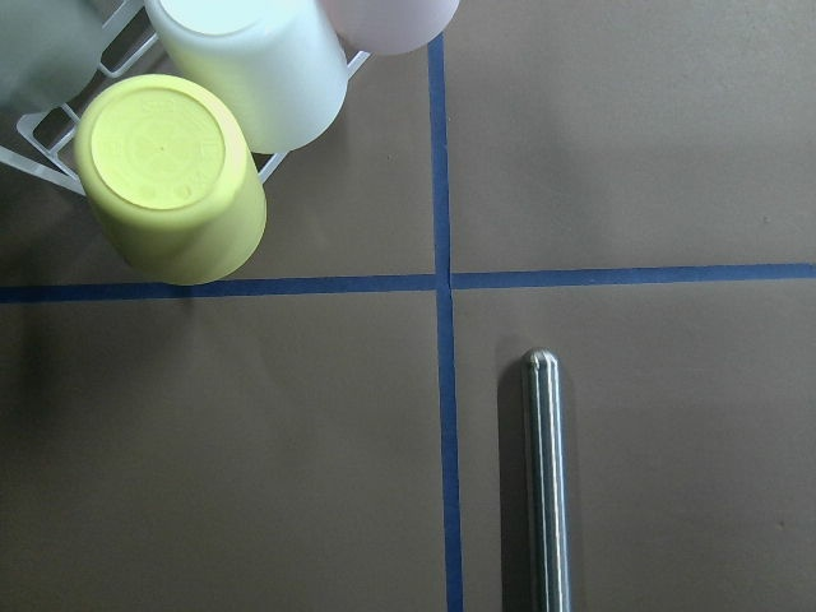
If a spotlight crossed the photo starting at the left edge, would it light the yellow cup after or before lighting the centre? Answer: Before.
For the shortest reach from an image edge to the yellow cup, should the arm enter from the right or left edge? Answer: Left.
